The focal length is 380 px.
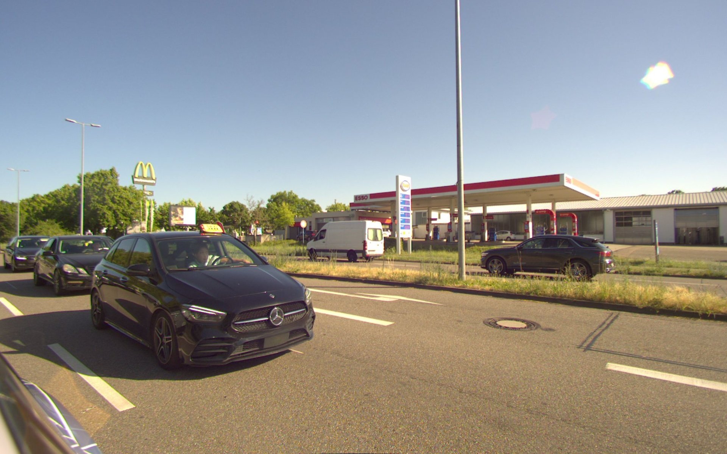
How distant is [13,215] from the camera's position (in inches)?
2107

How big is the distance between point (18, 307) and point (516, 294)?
10544 mm

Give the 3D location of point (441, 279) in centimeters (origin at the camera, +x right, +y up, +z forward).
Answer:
(226, -139, 1018)

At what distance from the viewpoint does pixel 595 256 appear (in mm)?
12898

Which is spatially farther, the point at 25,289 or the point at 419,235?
the point at 419,235

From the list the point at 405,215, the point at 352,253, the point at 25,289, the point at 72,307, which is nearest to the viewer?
the point at 72,307

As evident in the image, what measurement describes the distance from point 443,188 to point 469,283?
29.7m

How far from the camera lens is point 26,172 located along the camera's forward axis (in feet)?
169

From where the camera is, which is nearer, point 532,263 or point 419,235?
point 532,263

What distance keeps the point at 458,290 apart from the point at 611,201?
55.8 meters

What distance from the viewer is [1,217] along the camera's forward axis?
5283 centimetres

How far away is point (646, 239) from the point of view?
4600 centimetres

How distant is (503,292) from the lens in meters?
8.43

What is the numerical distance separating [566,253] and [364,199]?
3244cm

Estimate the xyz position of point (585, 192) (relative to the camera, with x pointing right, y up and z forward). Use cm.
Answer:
(2198, 313, 3652)

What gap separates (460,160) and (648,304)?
16.3 ft

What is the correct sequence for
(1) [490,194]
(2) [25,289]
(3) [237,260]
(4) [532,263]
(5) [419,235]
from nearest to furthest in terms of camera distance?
(3) [237,260], (2) [25,289], (4) [532,263], (1) [490,194], (5) [419,235]

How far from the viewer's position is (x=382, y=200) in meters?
43.0

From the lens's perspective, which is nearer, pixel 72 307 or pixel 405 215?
pixel 72 307

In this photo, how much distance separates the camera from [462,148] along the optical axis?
9878mm

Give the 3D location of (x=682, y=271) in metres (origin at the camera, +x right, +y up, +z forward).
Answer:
(14.11, -1.91, 16.40)

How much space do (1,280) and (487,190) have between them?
108 feet

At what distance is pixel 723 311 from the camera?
621cm
